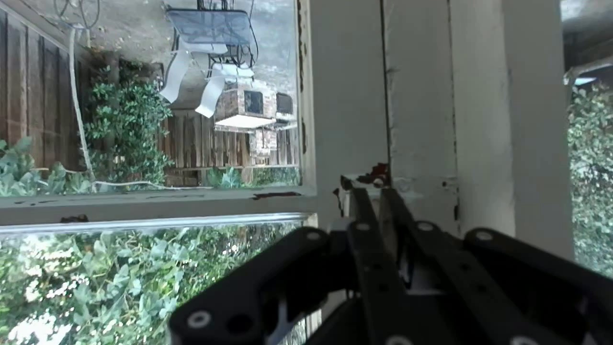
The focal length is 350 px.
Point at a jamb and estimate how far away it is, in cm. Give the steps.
Pixel: (421, 96)
Edge pixels: (389, 118), (453, 115)
Apparent size = sqrt((453 - 389)**2 + (118 - 115)**2) = 64 px
Actual size ~ 4.3 cm
Depth = focal length * actual size / apparent size = 350 * 4.3 / 64 = 23.5 cm
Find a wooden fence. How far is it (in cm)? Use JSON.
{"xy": [210, 144], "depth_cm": 489.1}
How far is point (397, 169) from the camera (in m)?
0.221
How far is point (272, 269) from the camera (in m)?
0.101
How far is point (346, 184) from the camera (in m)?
0.215
